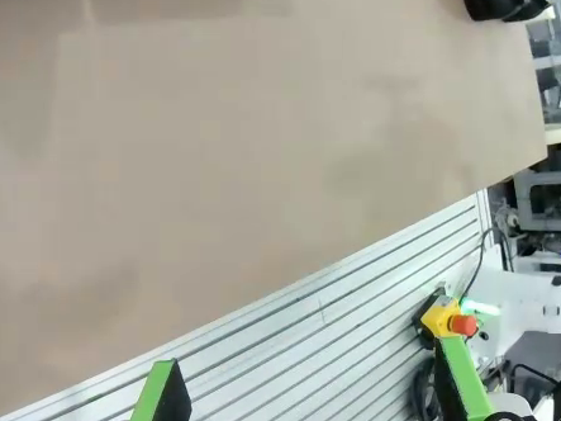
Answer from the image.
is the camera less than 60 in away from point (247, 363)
Yep
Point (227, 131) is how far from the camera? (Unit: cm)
42.2 cm.
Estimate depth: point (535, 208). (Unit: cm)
Close to 247.1 cm.
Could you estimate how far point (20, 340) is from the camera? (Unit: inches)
It's 12.2 in away.
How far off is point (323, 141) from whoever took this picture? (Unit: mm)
Maybe 494 mm.
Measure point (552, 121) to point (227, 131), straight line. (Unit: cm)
285.9 cm
